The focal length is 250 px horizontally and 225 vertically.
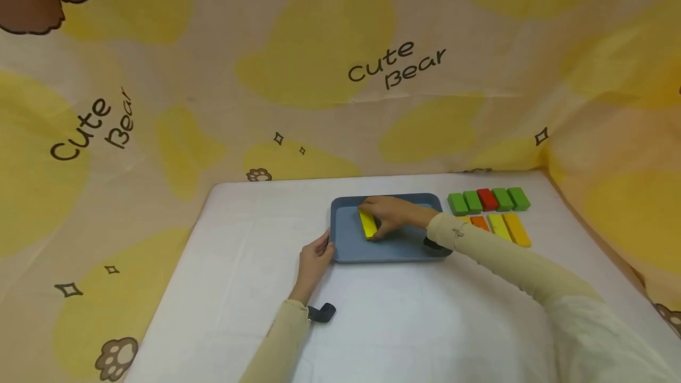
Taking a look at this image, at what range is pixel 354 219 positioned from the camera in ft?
2.104

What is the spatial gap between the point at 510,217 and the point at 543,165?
197 millimetres

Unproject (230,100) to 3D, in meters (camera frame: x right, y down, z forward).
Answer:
(-0.240, -0.212, 0.527)

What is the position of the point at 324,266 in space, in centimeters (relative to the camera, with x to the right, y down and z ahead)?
(-4.1, 17.8, 53.4)

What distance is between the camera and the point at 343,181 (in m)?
0.742

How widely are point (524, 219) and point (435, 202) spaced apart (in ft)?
0.725

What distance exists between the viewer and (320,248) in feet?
1.825

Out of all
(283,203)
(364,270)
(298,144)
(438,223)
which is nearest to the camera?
(438,223)

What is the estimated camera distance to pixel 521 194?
0.626 metres

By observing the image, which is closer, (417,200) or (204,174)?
(417,200)

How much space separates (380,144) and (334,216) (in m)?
0.236

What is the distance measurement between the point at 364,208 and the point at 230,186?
437 millimetres

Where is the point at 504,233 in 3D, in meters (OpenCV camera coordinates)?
(0.372, 0.110, 0.584)

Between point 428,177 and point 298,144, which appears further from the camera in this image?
point 428,177

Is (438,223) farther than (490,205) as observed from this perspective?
No

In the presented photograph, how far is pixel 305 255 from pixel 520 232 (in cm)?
49.4

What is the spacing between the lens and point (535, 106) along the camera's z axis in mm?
526

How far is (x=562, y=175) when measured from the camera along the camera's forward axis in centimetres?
60.8

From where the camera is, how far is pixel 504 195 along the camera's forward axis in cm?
62.7

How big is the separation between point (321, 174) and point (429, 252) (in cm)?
38.0

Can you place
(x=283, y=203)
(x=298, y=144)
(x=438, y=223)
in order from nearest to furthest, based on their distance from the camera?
(x=438, y=223) → (x=298, y=144) → (x=283, y=203)

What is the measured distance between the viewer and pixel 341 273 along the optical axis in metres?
0.571

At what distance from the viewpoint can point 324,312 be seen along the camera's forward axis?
1.635 feet
